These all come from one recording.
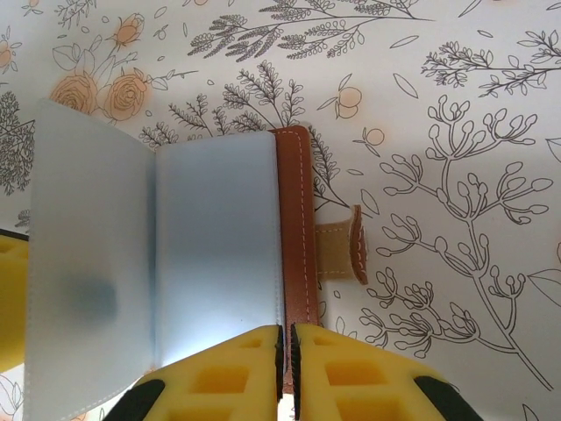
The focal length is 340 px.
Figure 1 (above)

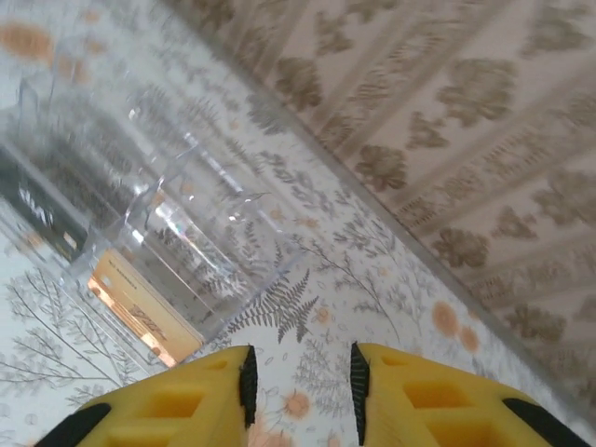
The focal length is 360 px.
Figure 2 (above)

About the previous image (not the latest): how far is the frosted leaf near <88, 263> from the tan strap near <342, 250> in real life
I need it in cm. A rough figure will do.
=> About 9 cm
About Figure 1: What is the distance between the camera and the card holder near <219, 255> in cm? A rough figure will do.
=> About 13 cm
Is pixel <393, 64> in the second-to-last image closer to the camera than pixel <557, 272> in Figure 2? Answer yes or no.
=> Yes
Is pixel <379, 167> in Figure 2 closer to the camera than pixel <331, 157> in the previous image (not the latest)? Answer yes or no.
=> No
